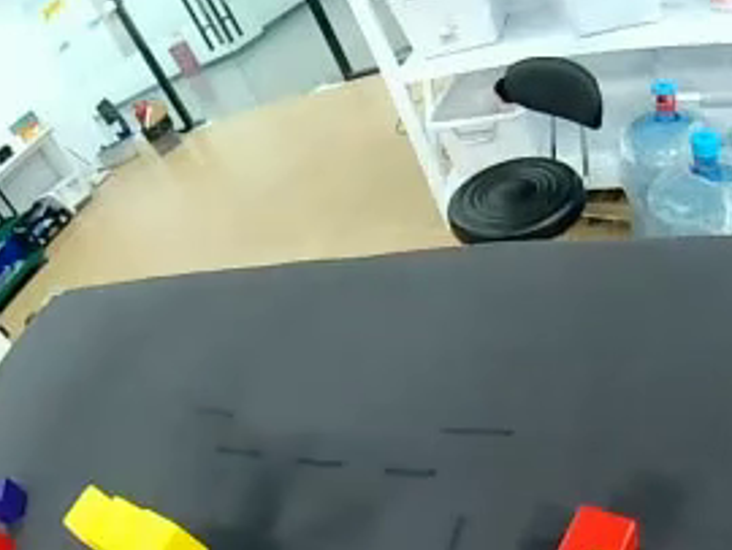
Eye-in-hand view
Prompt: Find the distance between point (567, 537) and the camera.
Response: About 22.8 cm from the camera.

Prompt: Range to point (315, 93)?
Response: Roughly 359.8 cm from the viewpoint.

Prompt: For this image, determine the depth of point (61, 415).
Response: Point (61, 415) sits about 55.5 cm away.

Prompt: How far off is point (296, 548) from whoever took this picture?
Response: About 31.8 cm from the camera.

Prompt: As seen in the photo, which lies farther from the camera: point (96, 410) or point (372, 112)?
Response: Point (372, 112).

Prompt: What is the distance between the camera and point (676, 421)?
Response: Close to 28.0 cm.

